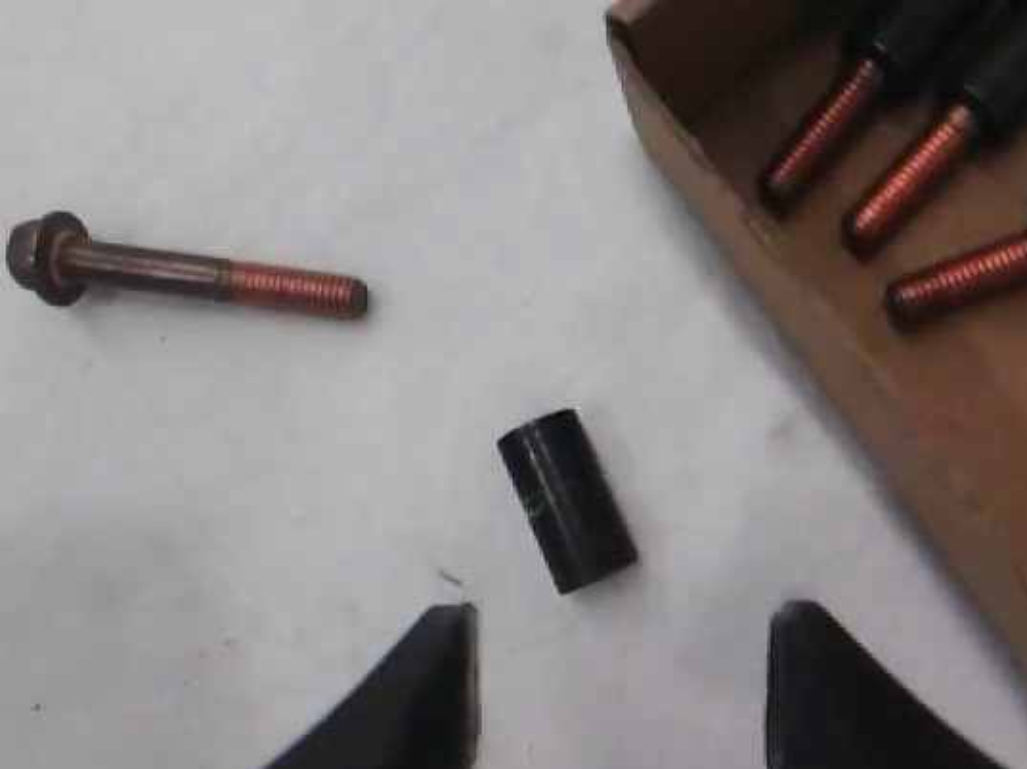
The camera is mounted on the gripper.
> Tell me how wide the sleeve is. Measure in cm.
1.8
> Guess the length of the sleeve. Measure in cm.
3.5
